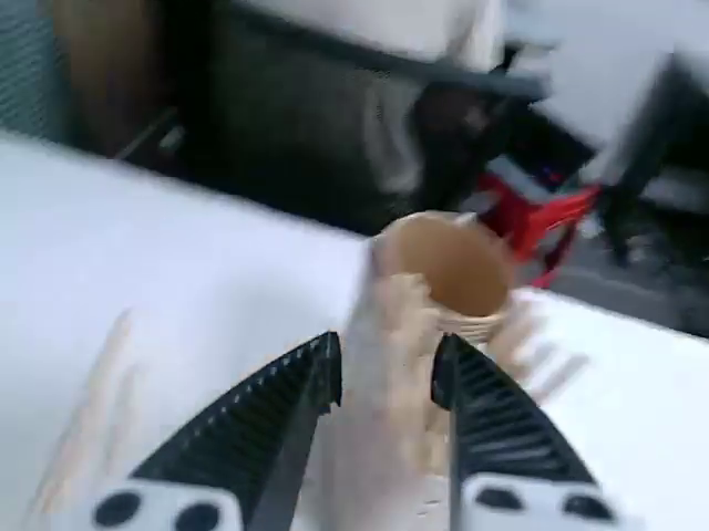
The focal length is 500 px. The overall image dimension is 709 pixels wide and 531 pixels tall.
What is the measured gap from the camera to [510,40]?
132.9 centimetres

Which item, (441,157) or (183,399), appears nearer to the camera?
(183,399)

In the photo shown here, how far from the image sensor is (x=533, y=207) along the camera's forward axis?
1291 millimetres

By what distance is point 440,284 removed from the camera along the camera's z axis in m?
0.31

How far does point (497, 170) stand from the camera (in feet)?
4.45

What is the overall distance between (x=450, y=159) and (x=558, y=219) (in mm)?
772

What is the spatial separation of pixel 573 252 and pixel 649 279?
10.98 inches

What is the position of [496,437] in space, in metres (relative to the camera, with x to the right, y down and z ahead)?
(0.027, 0.033, 0.093)

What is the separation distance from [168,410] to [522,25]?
1420 millimetres

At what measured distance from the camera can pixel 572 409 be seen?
1.418 feet

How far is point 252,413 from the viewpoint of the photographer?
101 millimetres

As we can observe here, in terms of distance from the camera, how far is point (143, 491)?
77 millimetres

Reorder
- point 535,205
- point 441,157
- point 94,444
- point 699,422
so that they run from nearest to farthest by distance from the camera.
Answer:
point 94,444
point 699,422
point 441,157
point 535,205

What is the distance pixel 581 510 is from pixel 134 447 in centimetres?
32.1

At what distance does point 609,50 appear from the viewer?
5.966ft

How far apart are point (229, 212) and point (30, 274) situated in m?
0.18

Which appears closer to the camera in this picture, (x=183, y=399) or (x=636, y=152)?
(x=183, y=399)

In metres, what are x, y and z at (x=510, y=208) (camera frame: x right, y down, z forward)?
(0.435, -0.136, 1.356)

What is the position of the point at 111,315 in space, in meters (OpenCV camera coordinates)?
(-0.186, 0.045, 0.396)

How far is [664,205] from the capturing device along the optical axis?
2041mm

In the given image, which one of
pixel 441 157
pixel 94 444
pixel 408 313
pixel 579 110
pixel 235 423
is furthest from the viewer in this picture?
pixel 579 110

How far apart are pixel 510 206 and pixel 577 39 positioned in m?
0.89

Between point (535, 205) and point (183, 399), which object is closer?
point (183, 399)
